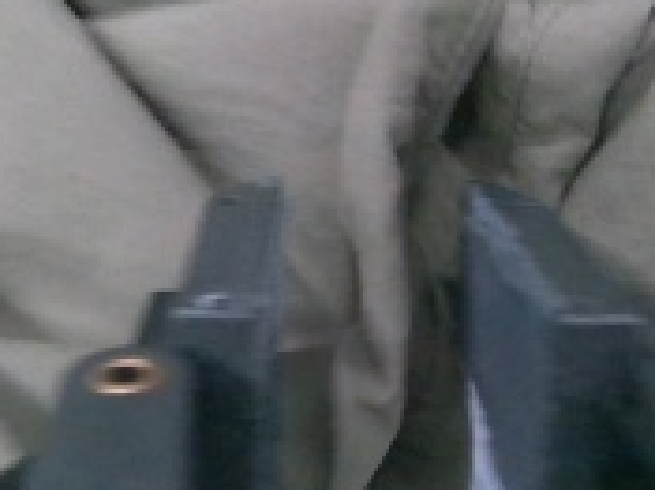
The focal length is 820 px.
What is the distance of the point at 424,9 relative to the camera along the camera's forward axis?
111mm

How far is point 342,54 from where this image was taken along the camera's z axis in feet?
0.40

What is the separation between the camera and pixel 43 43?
13.9 cm

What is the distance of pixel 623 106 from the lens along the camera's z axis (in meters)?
0.13

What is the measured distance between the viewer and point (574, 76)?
0.12m

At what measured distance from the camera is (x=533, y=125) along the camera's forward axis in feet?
0.41

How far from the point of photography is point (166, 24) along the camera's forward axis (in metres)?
0.13
